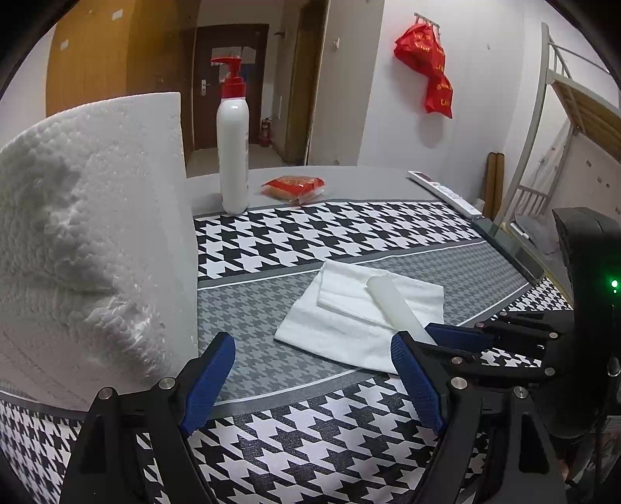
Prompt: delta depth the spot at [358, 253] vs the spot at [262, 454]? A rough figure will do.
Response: 15 cm more distance.

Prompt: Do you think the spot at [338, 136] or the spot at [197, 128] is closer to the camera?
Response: It looks like the spot at [338, 136] is nearer.

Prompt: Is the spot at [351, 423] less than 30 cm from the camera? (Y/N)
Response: Y

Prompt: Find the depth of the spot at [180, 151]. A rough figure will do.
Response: About 15 cm.

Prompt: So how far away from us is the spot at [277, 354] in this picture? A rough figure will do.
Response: About 16 cm.

